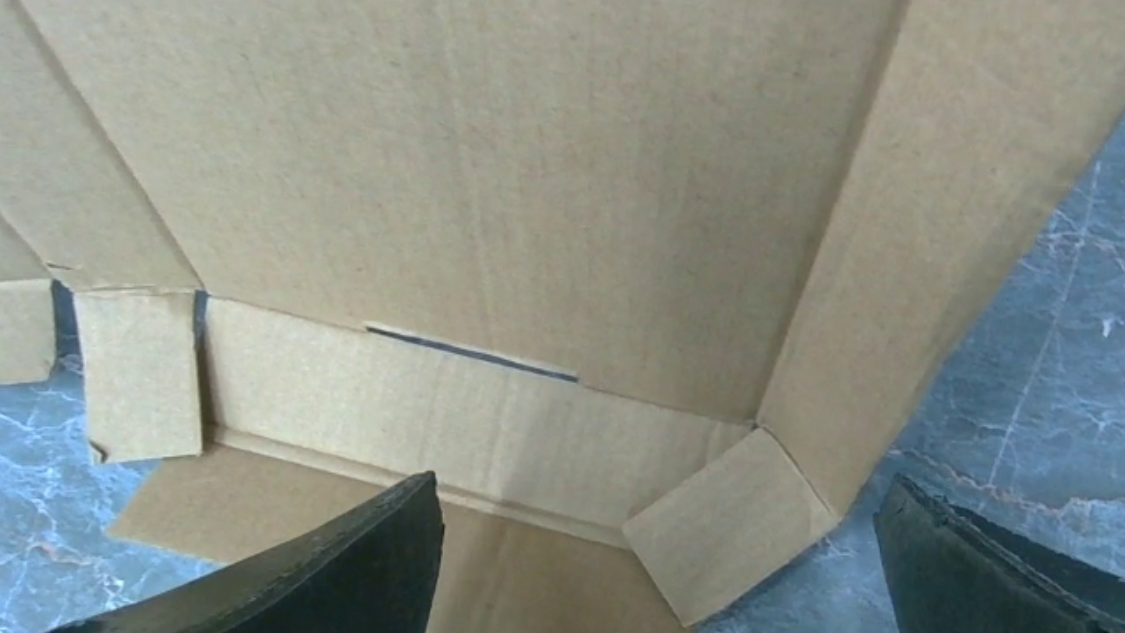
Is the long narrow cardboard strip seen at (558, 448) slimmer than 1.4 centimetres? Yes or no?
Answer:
no
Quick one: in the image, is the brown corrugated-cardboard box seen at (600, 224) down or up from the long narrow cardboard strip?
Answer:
up
